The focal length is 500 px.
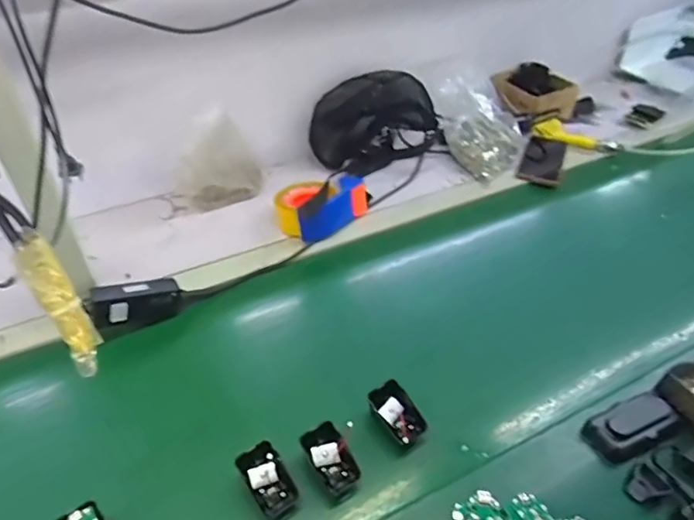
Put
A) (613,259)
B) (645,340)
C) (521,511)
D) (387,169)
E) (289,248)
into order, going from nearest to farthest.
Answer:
(521,511), (289,248), (387,169), (613,259), (645,340)

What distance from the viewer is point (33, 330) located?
0.688 meters

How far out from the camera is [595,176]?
978 mm

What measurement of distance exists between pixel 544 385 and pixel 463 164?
0.759 m

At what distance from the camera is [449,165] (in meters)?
1.013

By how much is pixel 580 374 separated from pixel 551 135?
678mm

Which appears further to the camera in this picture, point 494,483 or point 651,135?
point 651,135

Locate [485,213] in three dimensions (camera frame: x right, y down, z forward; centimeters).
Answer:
(27.6, -9.3, 102.7)

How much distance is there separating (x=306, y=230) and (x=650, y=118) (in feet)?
3.008

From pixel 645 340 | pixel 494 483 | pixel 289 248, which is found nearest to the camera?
pixel 494 483

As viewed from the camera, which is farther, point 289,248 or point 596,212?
point 596,212

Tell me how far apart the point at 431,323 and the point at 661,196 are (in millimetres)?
582

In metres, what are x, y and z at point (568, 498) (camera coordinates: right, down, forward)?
(0.245, 0.266, 0.574)

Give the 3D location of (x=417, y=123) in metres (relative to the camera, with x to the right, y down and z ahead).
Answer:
(0.139, -0.272, 1.008)

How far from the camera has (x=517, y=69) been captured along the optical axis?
1199 mm

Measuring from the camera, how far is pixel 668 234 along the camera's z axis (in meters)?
1.054

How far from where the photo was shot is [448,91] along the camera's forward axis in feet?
3.427

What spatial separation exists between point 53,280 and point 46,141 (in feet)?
1.140

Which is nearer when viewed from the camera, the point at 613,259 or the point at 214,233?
the point at 214,233

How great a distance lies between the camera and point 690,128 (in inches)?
47.25

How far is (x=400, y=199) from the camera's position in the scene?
37.91 inches

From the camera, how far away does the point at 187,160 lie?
0.822m

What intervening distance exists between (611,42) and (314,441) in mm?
1262
